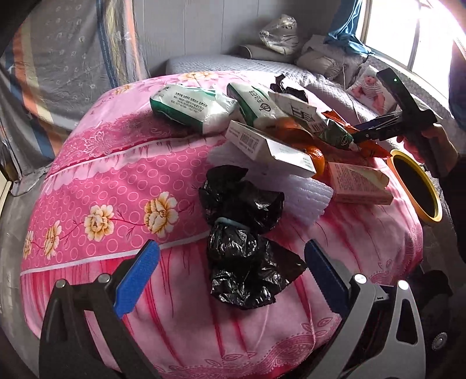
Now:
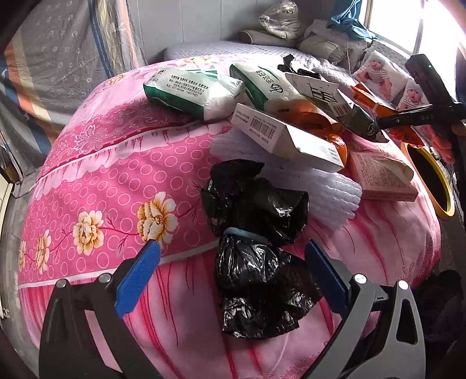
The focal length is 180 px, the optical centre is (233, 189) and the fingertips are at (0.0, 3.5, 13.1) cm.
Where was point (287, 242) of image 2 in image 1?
[264, 229]
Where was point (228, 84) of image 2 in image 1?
[224, 102]
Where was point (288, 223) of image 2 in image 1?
[266, 216]
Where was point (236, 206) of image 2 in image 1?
[225, 201]
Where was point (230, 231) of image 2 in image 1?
[220, 220]
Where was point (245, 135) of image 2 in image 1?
[236, 147]
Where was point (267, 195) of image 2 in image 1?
[250, 193]
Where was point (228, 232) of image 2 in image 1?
[218, 221]
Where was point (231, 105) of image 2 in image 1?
[226, 121]
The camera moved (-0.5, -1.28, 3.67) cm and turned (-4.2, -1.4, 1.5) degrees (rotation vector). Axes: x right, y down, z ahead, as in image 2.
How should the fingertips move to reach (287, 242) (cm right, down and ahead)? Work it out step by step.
In image 1: (264, 229)
Lens distortion: too large to triangulate
Depth by eye ≈ 11.6 cm
Right of the camera ≈ 3.8 cm
Down from the camera ≈ 3.6 cm
Offset = (right, down, depth) - fingertips = (3.8, 3.6, 11.6) - (0.0, 3.5, 13.1) = (3.8, 0.1, -1.5) cm
Would closing now pinch that exact spot? maybe
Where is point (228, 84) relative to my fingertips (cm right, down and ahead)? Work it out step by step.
In image 1: (224, 102)
Lens distortion: too large to triangulate
Depth by eye ≈ 21.4 cm
Right of the camera ≈ -0.6 cm
Down from the camera ≈ -14.3 cm
Offset = (right, down, depth) - fingertips = (-0.6, -14.3, 21.4) - (0.0, 3.5, 13.1) = (-0.6, -17.8, 8.3) cm
Would closing now pinch that exact spot? no
